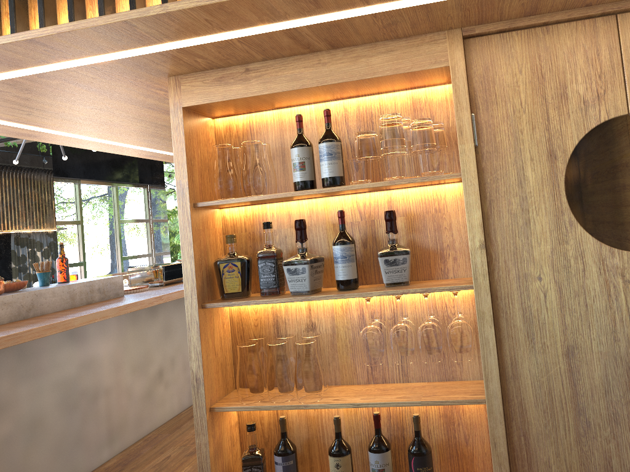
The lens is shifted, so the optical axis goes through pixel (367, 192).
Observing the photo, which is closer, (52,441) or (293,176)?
(293,176)

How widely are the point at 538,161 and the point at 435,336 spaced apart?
687 mm

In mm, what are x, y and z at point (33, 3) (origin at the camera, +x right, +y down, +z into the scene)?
(-1036, -587, 1695)

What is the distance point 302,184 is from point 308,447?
1048 mm

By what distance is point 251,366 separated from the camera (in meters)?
2.01

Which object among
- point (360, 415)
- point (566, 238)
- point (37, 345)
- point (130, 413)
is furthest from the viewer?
point (130, 413)

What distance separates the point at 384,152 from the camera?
1.91 meters

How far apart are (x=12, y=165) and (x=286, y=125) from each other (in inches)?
277

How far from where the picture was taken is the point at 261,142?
207cm

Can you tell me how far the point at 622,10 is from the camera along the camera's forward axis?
176cm

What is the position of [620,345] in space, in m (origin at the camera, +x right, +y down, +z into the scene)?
(0.81, 0.49, 1.73)

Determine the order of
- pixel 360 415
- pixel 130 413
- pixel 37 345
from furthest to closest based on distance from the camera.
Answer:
pixel 130 413 → pixel 37 345 → pixel 360 415

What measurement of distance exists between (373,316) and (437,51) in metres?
1.02

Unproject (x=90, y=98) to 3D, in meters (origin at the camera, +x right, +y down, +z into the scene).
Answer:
(-1.14, -0.39, 2.25)

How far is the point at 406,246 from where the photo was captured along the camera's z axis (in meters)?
2.02

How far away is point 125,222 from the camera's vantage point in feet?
34.1

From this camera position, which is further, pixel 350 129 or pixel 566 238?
pixel 350 129

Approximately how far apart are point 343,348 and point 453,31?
4.11 ft

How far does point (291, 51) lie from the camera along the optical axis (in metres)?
1.93

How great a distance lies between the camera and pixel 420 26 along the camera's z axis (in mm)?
1794

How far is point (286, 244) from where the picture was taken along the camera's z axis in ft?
7.23

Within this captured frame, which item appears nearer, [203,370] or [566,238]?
[566,238]

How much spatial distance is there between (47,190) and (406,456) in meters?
7.86
